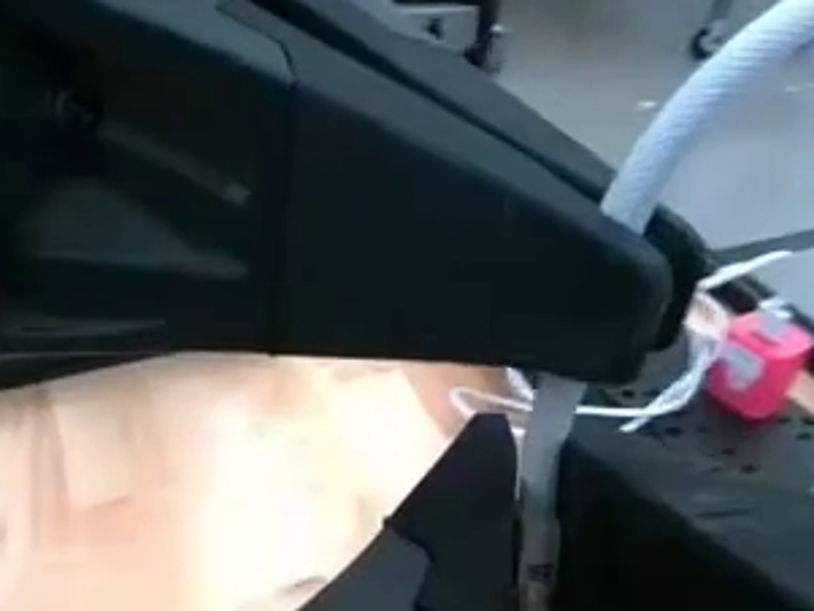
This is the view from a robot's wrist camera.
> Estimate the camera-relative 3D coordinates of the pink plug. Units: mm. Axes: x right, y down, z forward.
(164, 25, 420)
